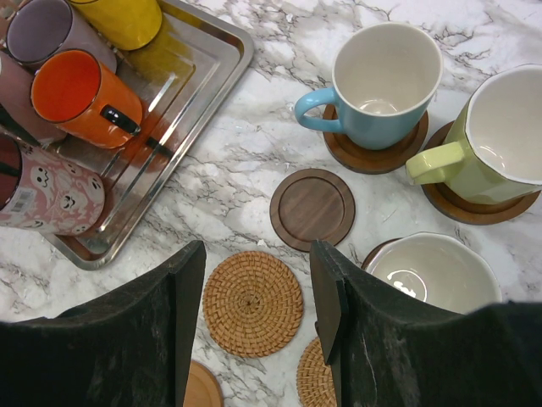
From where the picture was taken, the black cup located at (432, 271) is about 26 cm away.
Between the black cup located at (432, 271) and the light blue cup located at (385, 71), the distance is 18 cm.
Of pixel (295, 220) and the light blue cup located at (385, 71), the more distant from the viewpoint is pixel (295, 220).
